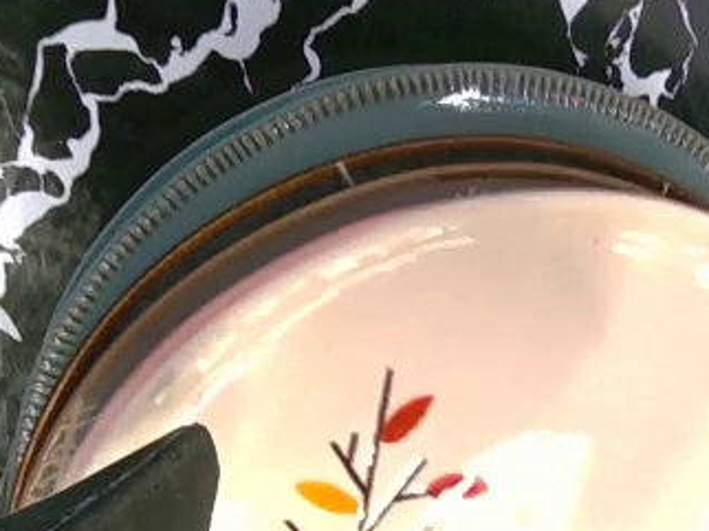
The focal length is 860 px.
- 4 in — is the spot at pixel x=133, y=210 closer than that to the camera?
- No
- Range to the spot at pixel x=564, y=206? Roughly is fine.
- The depth is 6 in.
- i need the depth for the spot at pixel x=624, y=265
Roughly is fine.
- Roughly 7 in from the viewpoint.
- Report the depth value at the spot at pixel x=190, y=34. Roughly is fine.
- It's about 8 in away.
- I want to know how far the spot at pixel x=591, y=1 is from the camera. Roughly is fine.
- Close to 9 in.
- Range to the spot at pixel x=542, y=56? Roughly is fine.
- That's 9 in.
- Estimate how far from the lens the spot at pixel x=500, y=16 is. Roughly is fine.
- Estimated at 9 in.
